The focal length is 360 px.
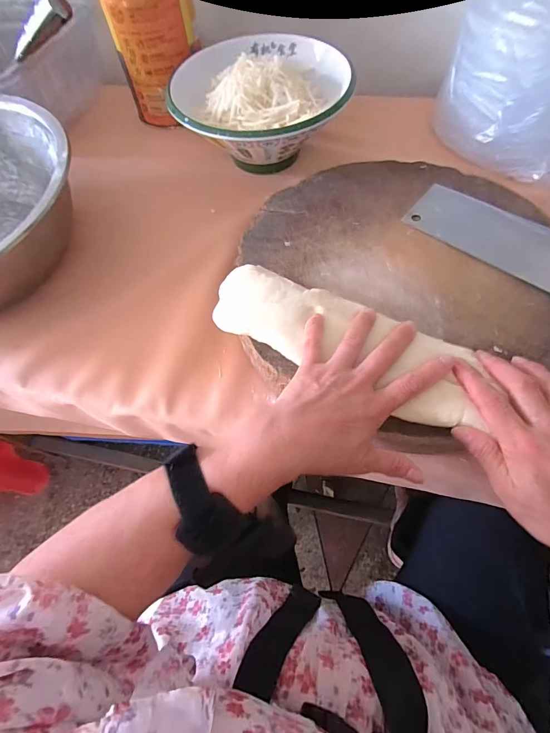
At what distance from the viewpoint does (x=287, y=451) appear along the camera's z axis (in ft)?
0.771

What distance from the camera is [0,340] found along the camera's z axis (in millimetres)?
418

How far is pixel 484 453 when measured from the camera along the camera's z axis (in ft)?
0.882

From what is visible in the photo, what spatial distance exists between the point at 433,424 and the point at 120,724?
0.836 feet

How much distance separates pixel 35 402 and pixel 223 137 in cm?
36.8

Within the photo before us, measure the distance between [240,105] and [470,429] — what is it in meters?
0.447

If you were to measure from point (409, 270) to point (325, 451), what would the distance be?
9.18 inches

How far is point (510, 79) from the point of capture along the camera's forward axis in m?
0.408

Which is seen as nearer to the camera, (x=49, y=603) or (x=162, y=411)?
(x=49, y=603)

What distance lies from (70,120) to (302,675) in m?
0.801

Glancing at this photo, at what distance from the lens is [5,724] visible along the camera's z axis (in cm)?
14.9

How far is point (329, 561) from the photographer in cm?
91.6

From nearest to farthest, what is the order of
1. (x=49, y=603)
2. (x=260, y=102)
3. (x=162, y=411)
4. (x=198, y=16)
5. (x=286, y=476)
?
1. (x=49, y=603)
2. (x=286, y=476)
3. (x=162, y=411)
4. (x=260, y=102)
5. (x=198, y=16)

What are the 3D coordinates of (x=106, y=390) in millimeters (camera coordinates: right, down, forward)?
(-180, 25, 383)

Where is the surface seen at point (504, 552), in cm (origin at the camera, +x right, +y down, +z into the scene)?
(24.2, 19.7, 38.0)

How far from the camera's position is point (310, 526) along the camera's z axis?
3.147ft

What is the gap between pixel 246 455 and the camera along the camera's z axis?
23.0cm

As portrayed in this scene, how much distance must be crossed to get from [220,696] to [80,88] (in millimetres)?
831

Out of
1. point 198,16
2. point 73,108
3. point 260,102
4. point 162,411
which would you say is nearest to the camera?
point 162,411

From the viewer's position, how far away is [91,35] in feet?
2.002

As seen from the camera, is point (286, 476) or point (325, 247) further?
point (325, 247)

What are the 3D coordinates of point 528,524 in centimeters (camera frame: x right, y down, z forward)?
(17.3, 10.8, 24.6)

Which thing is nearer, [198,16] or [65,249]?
[65,249]
